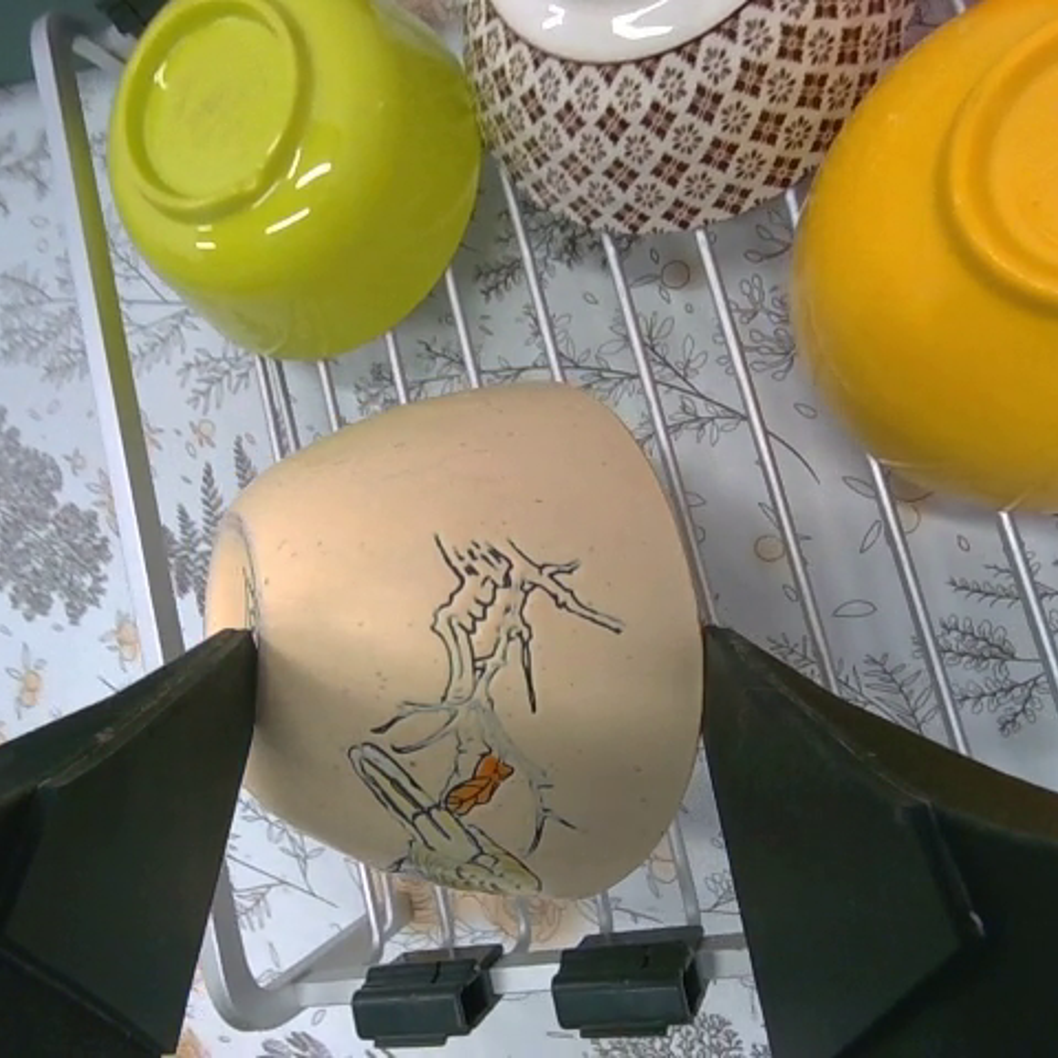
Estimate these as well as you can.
- Suppose a toy car drives from the yellow-orange bowl near x=992, y=254 straight to the photo's right side. Does it have to cross the middle of the photo?
- no
- Which side of the yellow-orange bowl near x=992, y=254 do I nudge, right or left, so it ends up closer to the middle of the image?
- right
- To protect a centred gripper from the dish rack near x=325, y=979, on which side should a bumper pad go, left or right?
- left
